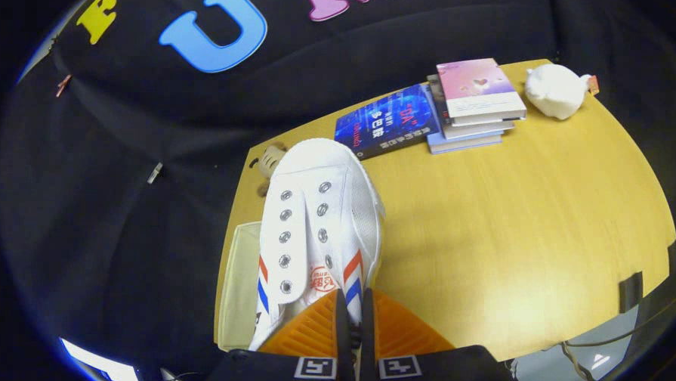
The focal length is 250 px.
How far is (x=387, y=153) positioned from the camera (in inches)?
23.21

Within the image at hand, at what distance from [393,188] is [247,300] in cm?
40.3

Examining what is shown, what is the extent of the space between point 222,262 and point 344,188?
28.06 inches

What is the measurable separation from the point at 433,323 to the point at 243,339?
0.347 meters

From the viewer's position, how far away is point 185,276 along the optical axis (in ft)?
2.810

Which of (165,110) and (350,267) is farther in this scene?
(165,110)

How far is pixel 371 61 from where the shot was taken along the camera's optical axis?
0.680 m

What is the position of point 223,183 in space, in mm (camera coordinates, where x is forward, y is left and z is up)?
(1107, 555, 40)

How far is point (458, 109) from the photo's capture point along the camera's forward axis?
431mm

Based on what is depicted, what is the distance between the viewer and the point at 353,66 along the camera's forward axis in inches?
27.37

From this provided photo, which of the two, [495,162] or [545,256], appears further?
[495,162]

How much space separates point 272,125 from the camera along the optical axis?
91.8 centimetres

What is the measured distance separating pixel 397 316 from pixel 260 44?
2.675ft

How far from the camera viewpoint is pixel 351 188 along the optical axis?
0.527 feet

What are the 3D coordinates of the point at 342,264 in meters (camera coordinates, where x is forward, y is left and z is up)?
(0.134, -0.002, -0.048)

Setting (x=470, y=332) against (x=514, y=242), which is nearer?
(x=470, y=332)

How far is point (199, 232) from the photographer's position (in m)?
1.012
